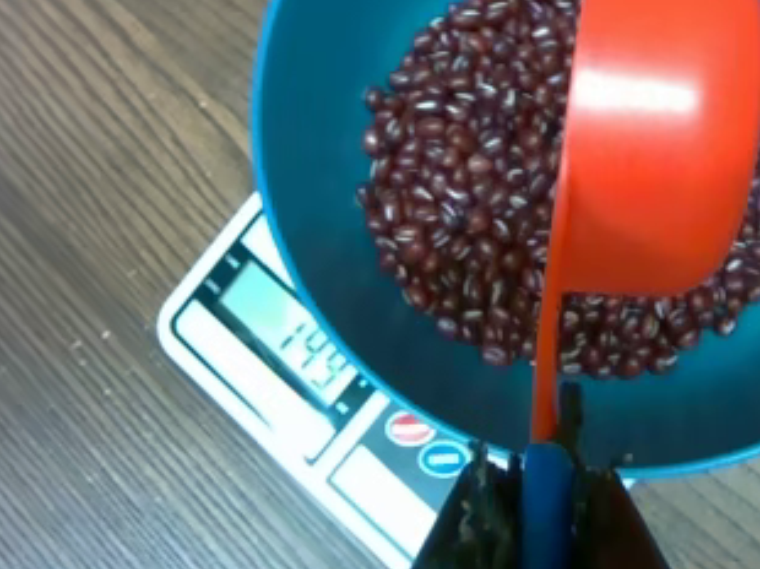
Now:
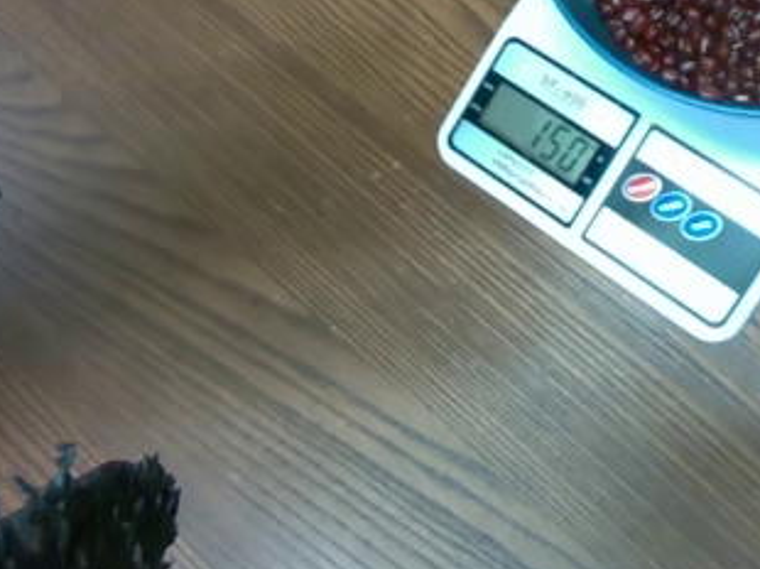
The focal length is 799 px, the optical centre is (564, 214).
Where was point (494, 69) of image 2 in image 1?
[241, 242]
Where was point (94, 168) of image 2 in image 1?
out of view
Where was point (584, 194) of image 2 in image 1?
[337, 425]
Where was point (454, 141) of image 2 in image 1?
[178, 324]
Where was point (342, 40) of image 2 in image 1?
[58, 153]
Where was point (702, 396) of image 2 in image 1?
out of view
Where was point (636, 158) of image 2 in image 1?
hidden
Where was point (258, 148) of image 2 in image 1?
out of view
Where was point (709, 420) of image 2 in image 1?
out of view
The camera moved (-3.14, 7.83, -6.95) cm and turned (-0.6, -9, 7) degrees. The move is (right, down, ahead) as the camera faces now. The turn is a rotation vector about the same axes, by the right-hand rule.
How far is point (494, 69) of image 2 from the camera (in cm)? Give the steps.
Same point in image 1: (241, 242)
Lens distortion: small
Without the rotation = (241, 242) rotated by (0.6, 9, -7) degrees = (384, 262)
Shift in y = 262 - 69 = 193 px
Pixels from centre = 262 - 214 = 48 px
Depth = (focal length * move down - pixels from centre * move ahead) / shift = (799 * 7.83 - 48 * (-6.95)) / 193 = (6256.17 - (-333.6)) / 193 = 6589.77 / 193 = 34.1 cm
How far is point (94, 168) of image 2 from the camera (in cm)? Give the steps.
Same point in image 1: out of view, so can't triangulate
Estimated depth ~ 40.3 cm
